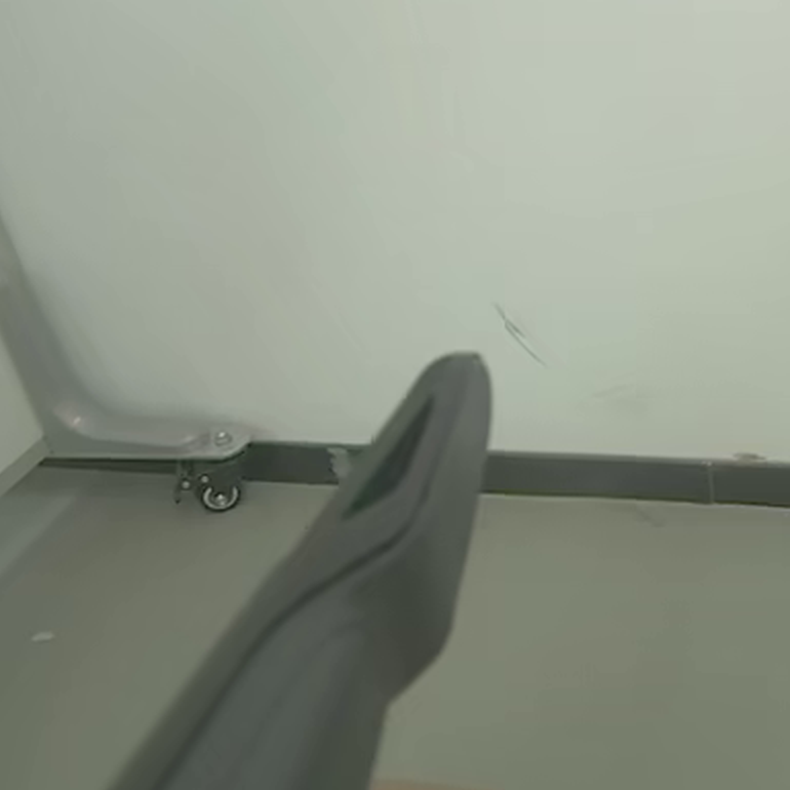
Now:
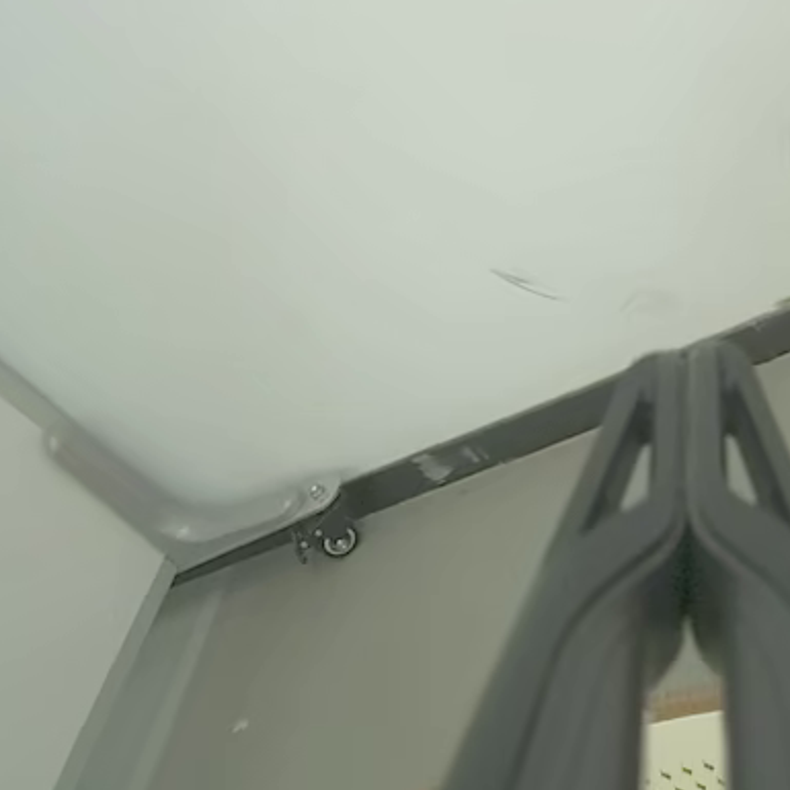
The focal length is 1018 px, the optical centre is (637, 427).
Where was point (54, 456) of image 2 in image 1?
out of view
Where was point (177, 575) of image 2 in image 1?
[47, 458]
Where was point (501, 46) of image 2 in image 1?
[608, 118]
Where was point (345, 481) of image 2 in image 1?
[254, 440]
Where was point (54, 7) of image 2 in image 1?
out of view
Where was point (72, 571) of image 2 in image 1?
out of view
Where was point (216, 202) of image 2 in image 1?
[269, 130]
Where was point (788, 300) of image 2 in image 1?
[757, 456]
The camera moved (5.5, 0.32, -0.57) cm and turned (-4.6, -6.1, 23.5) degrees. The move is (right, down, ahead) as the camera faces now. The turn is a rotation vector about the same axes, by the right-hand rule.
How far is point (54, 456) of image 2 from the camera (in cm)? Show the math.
Same point in image 1: out of view, so can't triangulate
Depth ≈ 103.1 cm
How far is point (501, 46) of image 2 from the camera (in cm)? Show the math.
Same point in image 1: (608, 118)
Lens distortion: small
Corrected for the turn = (608, 118) rotated by (4.6, 6.1, -23.5) degrees = (574, 46)
Parallax in x = 574 − 501 = 73 px
Pixels from centre = 574 − 637 = -63 px
Depth = (focal length × move right − pixels from centre × move ahead) ÷ parallax = (1018 × 5.5 − (-63) × (-0.57)) ÷ 73 = (5599 − 35.91) ÷ 73 = 5563.09 ÷ 73 = 76.2 cm
